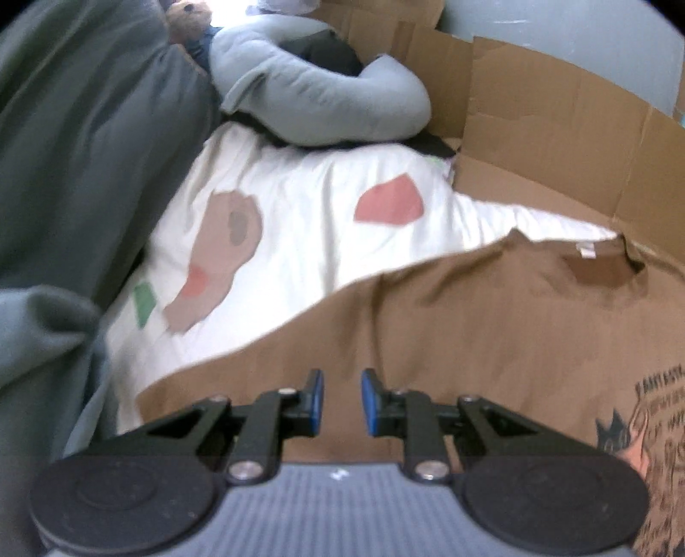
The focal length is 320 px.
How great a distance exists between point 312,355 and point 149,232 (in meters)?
0.223

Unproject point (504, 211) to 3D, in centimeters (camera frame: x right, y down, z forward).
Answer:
(18.8, -9.8, 33.8)

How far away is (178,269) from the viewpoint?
0.290m

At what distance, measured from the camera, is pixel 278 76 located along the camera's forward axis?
25.1 centimetres

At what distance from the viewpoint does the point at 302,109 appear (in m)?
0.274

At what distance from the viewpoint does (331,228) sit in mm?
279

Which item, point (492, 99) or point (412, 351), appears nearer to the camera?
point (412, 351)

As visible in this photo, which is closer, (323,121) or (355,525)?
(355,525)

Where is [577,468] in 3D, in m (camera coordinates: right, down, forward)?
(0.050, 0.038, 0.047)

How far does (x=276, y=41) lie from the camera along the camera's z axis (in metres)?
0.287

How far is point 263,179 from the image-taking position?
11.82 inches

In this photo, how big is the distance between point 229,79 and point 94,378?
1.028 ft

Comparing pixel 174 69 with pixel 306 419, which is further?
pixel 174 69

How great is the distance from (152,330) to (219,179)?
17.1 cm

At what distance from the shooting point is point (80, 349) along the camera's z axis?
17.5cm

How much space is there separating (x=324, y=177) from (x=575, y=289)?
27.2 centimetres

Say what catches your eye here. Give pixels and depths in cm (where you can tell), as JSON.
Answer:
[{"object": "grey neck pillow", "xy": [321, 94], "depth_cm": 26.8}, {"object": "white patterned sheet", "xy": [300, 223], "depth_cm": 27.9}, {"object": "brown T-shirt", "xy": [471, 334], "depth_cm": 23.3}, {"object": "grey-green blanket", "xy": [86, 172]}]

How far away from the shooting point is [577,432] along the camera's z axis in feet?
0.599
